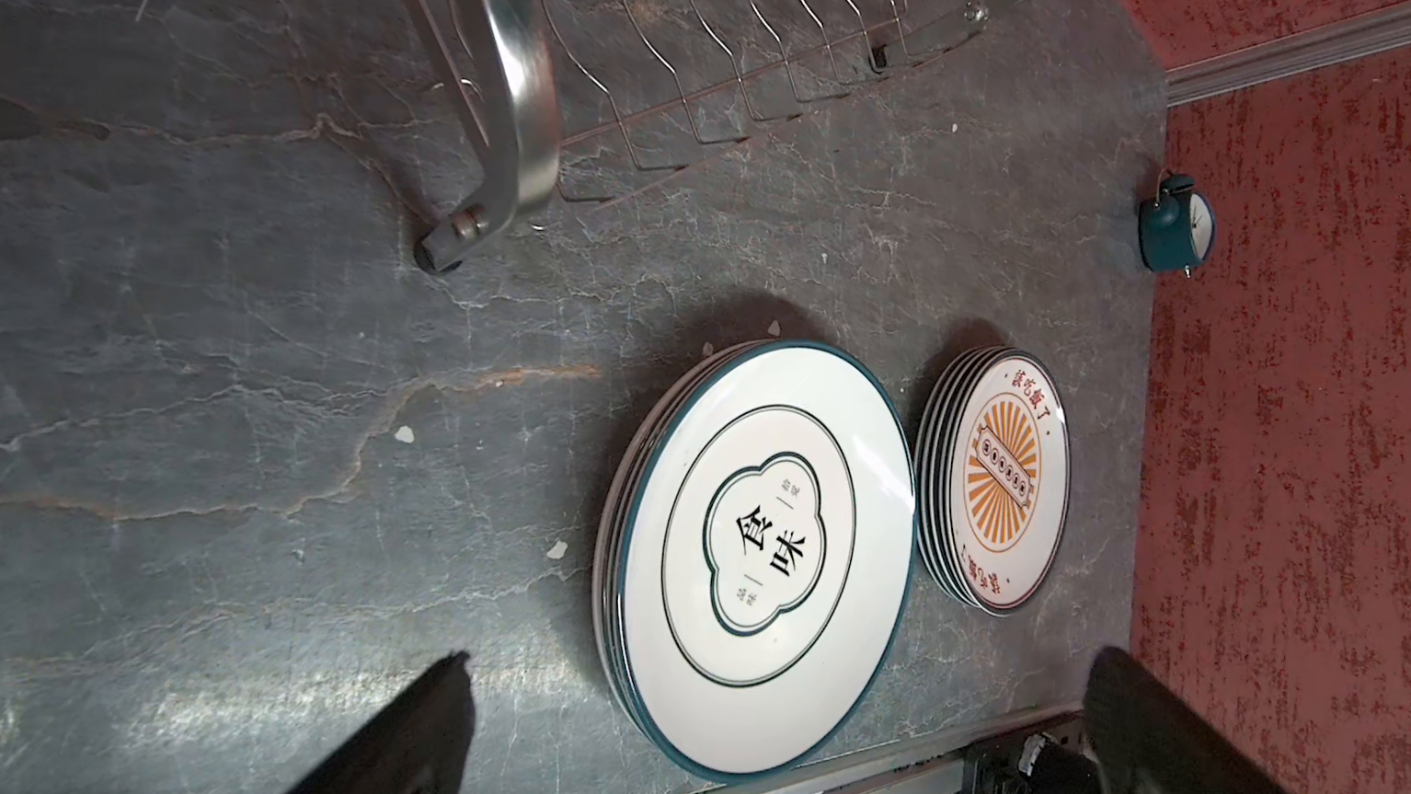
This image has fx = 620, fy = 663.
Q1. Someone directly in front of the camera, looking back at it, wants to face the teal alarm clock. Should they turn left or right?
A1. Left.

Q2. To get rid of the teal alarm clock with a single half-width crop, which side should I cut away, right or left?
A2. Right.

